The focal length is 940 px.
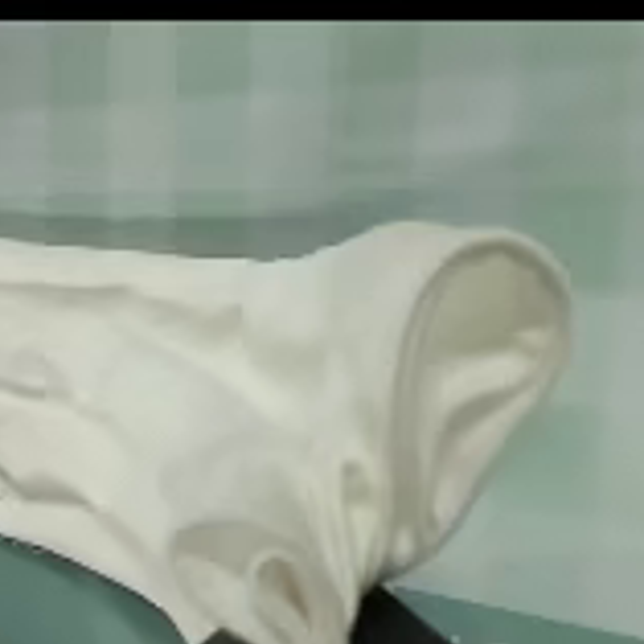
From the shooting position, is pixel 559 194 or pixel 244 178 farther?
pixel 244 178

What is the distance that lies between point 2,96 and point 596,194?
0.30 metres

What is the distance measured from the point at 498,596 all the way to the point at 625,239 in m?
0.14

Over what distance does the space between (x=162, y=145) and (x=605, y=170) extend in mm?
196

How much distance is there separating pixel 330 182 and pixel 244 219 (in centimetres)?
4.4

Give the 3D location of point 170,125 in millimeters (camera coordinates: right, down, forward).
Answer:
(-67, -86, 423)

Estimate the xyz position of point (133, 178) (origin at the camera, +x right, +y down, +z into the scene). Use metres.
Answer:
(-0.085, -0.065, 0.434)

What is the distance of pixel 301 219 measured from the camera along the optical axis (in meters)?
0.39

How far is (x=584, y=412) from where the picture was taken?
0.33 meters

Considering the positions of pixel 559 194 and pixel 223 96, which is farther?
pixel 223 96

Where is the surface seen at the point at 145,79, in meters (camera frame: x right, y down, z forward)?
(-0.078, -0.107, 0.429)

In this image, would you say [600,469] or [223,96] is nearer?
[600,469]

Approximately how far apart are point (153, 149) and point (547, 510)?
0.760ft

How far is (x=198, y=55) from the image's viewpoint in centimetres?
41.4

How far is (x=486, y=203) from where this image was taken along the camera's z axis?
34.8 centimetres

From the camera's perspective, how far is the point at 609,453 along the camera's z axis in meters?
0.33

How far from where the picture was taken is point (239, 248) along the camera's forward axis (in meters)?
0.41

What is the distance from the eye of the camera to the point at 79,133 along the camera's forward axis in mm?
450

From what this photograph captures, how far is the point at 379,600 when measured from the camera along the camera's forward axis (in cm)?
17.0

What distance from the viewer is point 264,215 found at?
1.306 ft

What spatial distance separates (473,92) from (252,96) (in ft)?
0.32
